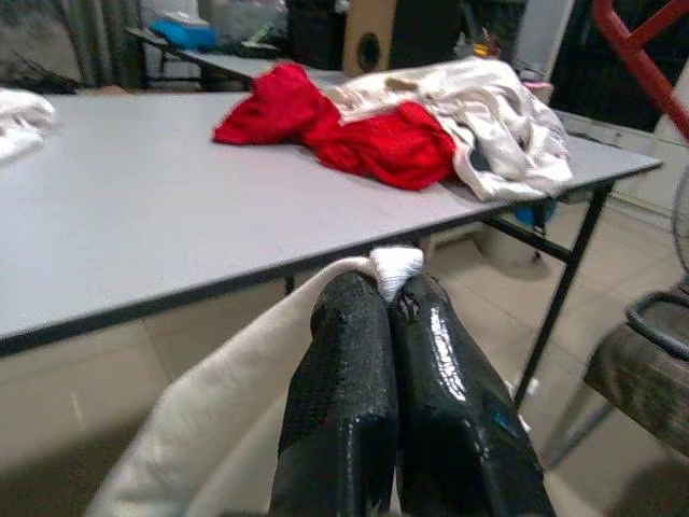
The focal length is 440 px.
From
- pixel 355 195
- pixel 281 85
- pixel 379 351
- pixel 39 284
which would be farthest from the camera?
pixel 281 85

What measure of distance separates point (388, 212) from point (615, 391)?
660 mm

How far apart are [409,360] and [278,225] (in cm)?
35.7

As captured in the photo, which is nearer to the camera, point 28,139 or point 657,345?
point 28,139

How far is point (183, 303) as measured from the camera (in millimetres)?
310

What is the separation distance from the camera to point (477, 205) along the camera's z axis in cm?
50.7

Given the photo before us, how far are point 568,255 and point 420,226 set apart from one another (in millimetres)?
643

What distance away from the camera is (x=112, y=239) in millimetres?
362

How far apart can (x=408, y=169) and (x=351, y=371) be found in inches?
19.40

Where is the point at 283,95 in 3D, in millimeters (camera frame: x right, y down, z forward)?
(-96, -248, 664)

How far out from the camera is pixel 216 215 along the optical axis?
1.378 feet

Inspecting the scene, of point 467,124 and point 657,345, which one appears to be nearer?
point 467,124

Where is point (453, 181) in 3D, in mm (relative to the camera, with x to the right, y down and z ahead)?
(138, -100, 568)

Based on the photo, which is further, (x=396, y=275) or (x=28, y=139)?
(x=28, y=139)

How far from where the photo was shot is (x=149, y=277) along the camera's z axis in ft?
1.04

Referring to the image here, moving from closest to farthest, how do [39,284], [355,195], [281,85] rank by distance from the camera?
[39,284] → [355,195] → [281,85]

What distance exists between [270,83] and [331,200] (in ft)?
0.99

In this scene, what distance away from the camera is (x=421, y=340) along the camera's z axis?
6.9 cm

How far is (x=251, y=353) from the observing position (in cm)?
11.5

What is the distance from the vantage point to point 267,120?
0.64m

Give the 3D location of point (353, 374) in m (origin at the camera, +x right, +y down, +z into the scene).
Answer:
(0.001, 0.016, 0.061)

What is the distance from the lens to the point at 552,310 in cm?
100.8

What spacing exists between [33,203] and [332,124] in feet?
1.27
